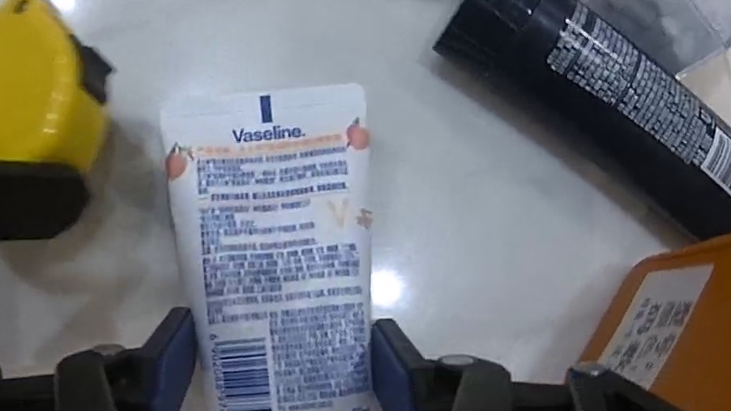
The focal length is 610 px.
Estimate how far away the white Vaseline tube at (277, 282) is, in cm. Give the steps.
True size: about 4.2 cm
Opposite edges: (184, 290), (370, 275)
Size in pixels = sqrt((370 - 184)^2 + (290 - 275)^2) = 187 px
Distance = focal length * true size / size in pixels = 610 * 4.2 / 187 = 13.7 cm
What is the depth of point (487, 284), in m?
0.177
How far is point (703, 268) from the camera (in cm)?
13.1
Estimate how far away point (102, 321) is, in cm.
17.3
